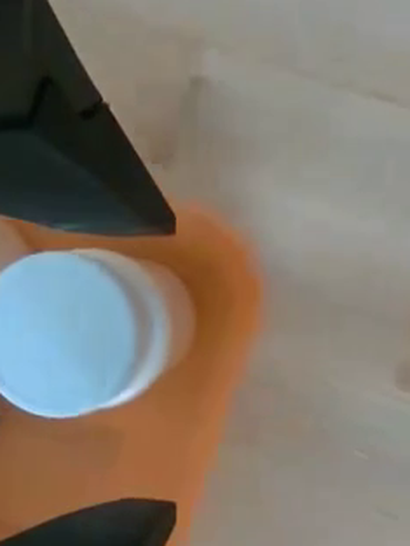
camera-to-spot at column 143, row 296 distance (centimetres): 12
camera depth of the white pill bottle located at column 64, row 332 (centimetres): 12
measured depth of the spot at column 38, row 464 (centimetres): 19
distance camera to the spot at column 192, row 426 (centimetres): 19
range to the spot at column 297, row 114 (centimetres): 19
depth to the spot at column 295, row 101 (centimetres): 19
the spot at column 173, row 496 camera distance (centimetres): 19
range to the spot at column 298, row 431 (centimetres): 18
